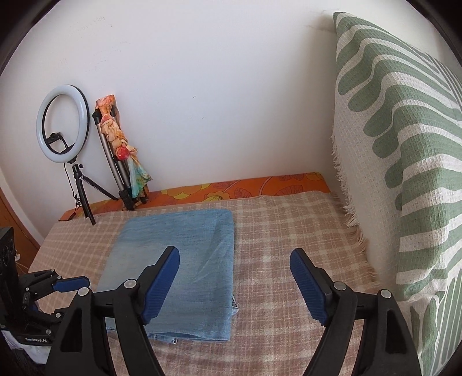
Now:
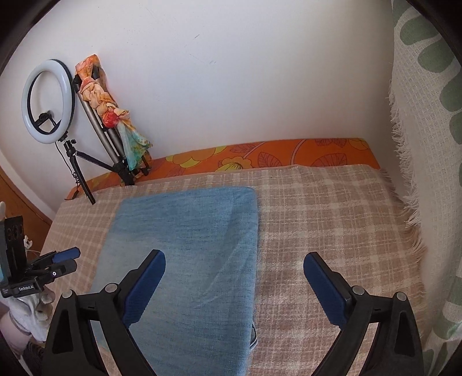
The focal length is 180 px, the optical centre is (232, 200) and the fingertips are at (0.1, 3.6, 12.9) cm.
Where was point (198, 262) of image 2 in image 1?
[193, 256]
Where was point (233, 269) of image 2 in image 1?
[218, 256]
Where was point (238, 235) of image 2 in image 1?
[220, 237]
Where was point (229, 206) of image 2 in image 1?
[214, 221]
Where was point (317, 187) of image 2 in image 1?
[277, 209]
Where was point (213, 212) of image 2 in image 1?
[203, 225]
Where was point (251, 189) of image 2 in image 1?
[229, 211]
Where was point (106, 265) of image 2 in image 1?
[115, 267]
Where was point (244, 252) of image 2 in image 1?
[225, 246]
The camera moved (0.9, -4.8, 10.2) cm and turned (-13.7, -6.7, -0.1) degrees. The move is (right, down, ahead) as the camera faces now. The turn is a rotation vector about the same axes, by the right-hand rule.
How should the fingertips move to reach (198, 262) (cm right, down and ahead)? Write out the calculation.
Same point in image 1: (193, 256)
Lens distortion: small
Corrected for the turn = (193, 256) rotated by (13.7, 6.7, 0.1) degrees = (216, 211)
Disparity in y = 211 - 262 = -51 px
Pixels from centre = 211 - 200 = 11 px
Depth = (focal length × move down - pixels from centre × move ahead) / disparity = (180 × (-4.8) - 11 × 10.2) / (-51) = (-864 - 112.2) / (-51) = -976.2 / (-51) = 19.1 cm
Right of the camera ≈ -3.8 cm
Down from the camera ≈ 7.0 cm
Offset = (right, down, depth) - fingertips = (-3.8, 7.0, 19.1) - (0.1, 3.6, 12.9) = (-3.9, 3.4, 6.2) cm
Between the fingers? no
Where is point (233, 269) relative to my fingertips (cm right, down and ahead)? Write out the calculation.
Same point in image 1: (218, 256)
Lens distortion: small
Corrected for the turn = (218, 256) rotated by (13.7, 6.7, 0.1) degrees = (239, 211)
Disparity in y = 211 - 269 = -58 px
Pixels from centre = 211 - 200 = 11 px
Depth = (focal length × move down - pixels from centre × move ahead) / disparity = (180 × (-4.8) - 11 × 10.2) / (-58) = (-864 - 112.2) / (-58) = -976.2 / (-58) = 16.8 cm
Right of the camera ≈ 0.1 cm
Down from the camera ≈ 6.8 cm
Offset = (right, down, depth) - fingertips = (0.1, 6.8, 16.8) - (0.1, 3.6, 12.9) = (0.0, 3.2, 3.9) cm
Between the fingers? no
